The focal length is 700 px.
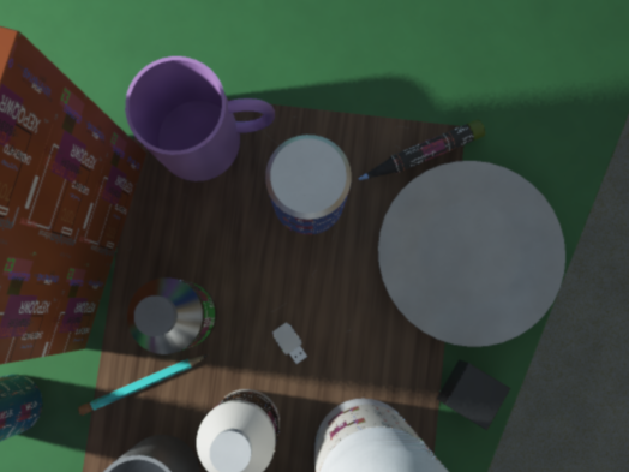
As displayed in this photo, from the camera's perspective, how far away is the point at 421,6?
26.64 inches

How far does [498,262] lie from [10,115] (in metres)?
0.438

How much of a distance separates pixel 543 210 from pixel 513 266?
0.057m

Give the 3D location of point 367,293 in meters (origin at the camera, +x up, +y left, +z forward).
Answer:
(-0.053, -0.049, 0.647)

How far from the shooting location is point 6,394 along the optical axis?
0.568 m

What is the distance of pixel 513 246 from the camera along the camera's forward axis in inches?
25.53

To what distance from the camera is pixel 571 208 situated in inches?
25.88

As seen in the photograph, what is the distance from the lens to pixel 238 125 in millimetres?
630

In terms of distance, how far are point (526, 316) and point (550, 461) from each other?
31.78 inches

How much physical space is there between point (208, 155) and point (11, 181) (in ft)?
0.645

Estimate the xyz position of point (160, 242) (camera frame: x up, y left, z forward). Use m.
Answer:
(-0.006, 0.144, 0.651)

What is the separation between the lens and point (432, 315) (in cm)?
63.4

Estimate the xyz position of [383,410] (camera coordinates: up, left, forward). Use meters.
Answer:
(-0.141, -0.056, 0.575)

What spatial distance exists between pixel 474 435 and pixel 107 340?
344 millimetres

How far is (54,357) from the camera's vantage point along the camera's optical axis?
64.0 cm

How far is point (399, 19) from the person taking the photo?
2.215 ft

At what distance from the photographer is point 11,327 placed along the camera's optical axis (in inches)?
18.27
